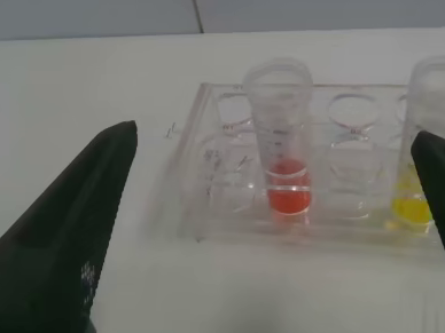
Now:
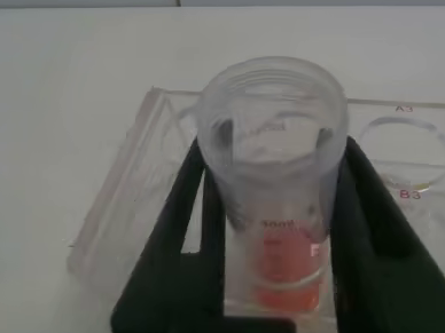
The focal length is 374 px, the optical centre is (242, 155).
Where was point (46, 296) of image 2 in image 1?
[119, 234]
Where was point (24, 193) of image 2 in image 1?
hidden
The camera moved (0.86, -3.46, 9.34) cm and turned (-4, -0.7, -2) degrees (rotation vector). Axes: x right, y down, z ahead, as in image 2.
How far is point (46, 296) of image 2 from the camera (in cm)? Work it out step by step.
In image 1: (119, 234)
Lens distortion: small
Corrected for the turn = (119, 234) rotated by (4, 0.7, 2) degrees = (123, 203)
Parallax in y = 203 − 296 = -93 px
Pixels from centre = 203 − 155 = 48 px
Depth = (focal length × move down − pixels from centre × move ahead) ÷ parallax = (374 × (-3.46) − 48 × 9.34) ÷ (-93) = (-1294.04 − 448.32) ÷ (-93) = -1742.36 ÷ (-93) = 18.7 cm
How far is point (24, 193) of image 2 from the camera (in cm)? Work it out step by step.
In image 1: hidden, so can't triangulate
Estimated depth ≈ 22.7 cm
